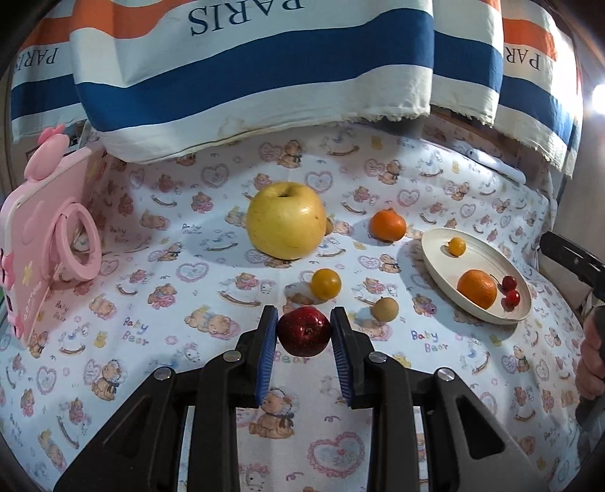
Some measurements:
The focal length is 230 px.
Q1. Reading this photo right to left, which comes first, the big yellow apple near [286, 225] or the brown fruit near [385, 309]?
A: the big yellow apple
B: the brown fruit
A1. B

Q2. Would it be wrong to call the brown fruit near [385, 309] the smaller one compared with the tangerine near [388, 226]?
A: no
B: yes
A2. A

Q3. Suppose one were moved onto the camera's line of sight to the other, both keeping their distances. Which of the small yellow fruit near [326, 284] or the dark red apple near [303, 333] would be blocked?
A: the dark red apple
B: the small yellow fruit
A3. B

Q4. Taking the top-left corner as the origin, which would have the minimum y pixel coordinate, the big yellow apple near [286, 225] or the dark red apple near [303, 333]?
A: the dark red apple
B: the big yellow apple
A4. B

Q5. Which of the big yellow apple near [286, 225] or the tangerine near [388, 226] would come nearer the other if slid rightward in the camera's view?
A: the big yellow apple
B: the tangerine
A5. A

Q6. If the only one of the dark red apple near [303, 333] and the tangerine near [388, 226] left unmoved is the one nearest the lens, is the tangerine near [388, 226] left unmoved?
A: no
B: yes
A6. A

